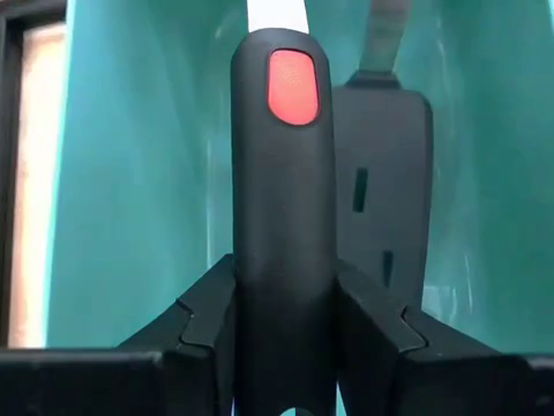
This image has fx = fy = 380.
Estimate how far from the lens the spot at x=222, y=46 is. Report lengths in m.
0.243 m.
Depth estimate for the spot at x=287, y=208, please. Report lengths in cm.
8.5 cm.
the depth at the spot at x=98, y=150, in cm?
14.1 cm.
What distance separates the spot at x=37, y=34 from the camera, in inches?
11.2 in.
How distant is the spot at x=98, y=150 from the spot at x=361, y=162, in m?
0.120 m.
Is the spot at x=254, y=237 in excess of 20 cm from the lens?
No.
